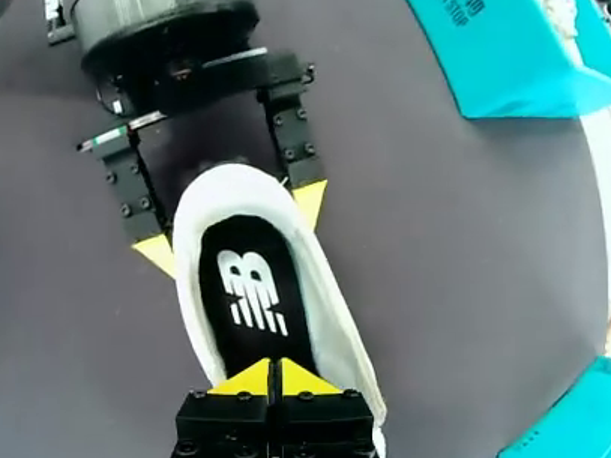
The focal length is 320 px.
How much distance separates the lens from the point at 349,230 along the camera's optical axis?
0.791 ft

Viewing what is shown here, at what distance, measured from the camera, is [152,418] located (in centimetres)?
19.5

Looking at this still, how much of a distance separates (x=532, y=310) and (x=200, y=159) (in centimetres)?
37.8

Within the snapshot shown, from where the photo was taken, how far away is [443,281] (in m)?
0.260

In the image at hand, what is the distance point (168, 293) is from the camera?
0.678 ft

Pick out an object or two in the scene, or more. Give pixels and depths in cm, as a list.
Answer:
- dark insole [255,298]: 18.2 cm

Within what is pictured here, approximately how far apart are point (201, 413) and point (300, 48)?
0.269 meters

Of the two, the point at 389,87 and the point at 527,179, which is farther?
the point at 527,179

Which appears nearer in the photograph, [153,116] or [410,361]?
[153,116]

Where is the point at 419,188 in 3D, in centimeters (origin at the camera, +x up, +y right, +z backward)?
(3.5, 9.8, -25.9)

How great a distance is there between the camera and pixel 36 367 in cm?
17.2

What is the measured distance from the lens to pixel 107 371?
7.47 inches

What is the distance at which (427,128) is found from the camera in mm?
266

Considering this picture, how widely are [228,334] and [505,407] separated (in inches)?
13.41

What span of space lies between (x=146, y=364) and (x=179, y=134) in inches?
6.88

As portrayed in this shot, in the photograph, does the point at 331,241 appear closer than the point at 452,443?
Yes

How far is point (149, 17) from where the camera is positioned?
0.078m

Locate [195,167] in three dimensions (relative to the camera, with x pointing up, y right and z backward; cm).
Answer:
(4.5, -7.9, -21.7)
